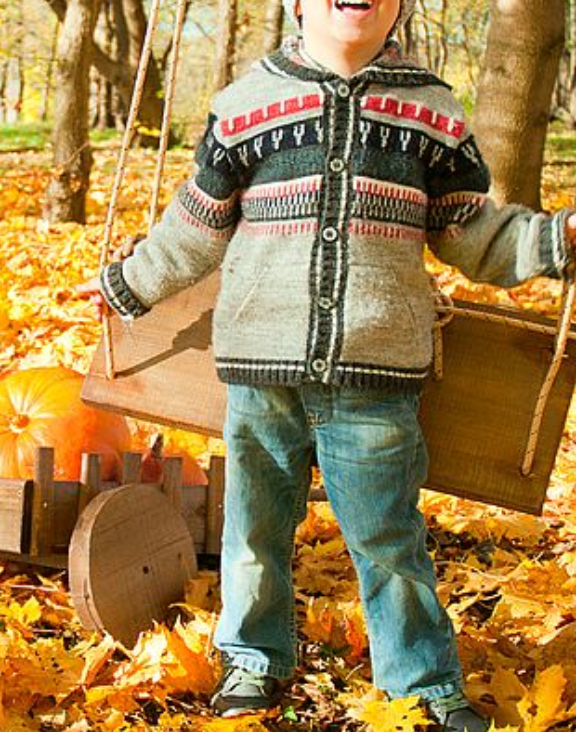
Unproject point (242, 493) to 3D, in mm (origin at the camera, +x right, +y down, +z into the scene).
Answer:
(-94, 264, 2818)

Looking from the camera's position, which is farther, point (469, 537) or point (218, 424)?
point (469, 537)

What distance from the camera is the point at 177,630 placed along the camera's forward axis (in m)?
3.07

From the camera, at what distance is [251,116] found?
2629mm

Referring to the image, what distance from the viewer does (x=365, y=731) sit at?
282 centimetres

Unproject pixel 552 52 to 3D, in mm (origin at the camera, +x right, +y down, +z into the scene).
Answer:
(1231, -1456, 6167)

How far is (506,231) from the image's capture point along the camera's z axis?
266 cm

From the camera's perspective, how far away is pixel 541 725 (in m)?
2.71

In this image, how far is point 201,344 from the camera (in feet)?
10.1

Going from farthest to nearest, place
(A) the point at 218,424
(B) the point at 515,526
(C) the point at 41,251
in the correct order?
(C) the point at 41,251, (B) the point at 515,526, (A) the point at 218,424

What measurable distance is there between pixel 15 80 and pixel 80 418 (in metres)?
49.3

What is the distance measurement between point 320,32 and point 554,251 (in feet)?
2.03

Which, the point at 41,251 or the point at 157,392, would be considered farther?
the point at 41,251

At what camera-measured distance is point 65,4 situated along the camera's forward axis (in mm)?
10607

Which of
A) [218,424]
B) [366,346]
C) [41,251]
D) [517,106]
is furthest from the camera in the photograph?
[41,251]

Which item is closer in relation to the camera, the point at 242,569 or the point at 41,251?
the point at 242,569

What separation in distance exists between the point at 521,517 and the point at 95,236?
5.28 metres

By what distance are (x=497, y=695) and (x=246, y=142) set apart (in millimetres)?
1267

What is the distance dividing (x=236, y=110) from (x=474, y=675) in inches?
53.1

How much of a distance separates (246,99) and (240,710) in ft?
4.13

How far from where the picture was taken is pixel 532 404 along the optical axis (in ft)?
9.31

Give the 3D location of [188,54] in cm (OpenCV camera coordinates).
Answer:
(-398, -1247, 5368)

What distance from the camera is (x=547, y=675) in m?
2.75
